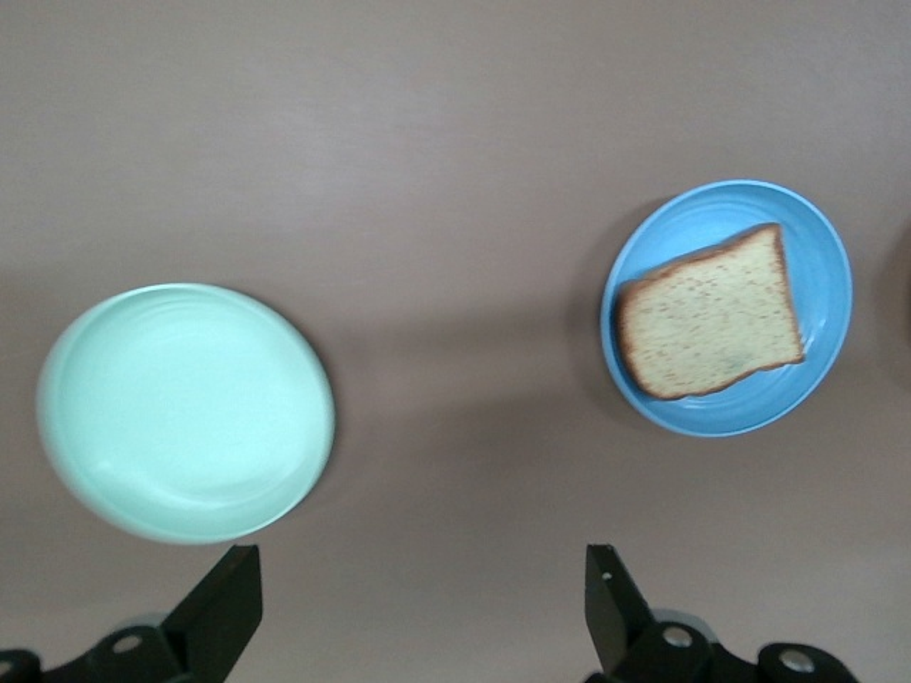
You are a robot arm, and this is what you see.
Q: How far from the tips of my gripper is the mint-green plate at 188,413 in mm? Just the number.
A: 319
